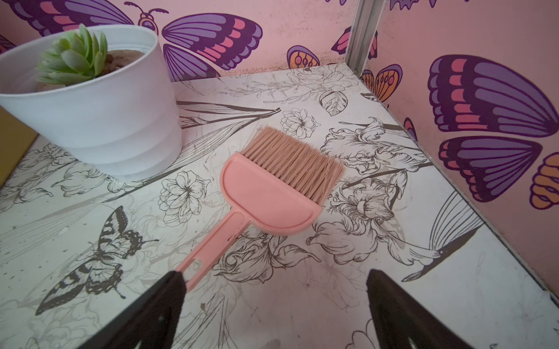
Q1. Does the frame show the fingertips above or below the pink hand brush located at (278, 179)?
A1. below

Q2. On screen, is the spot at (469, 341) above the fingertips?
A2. no

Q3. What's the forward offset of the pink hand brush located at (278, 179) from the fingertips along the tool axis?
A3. roughly 128 mm

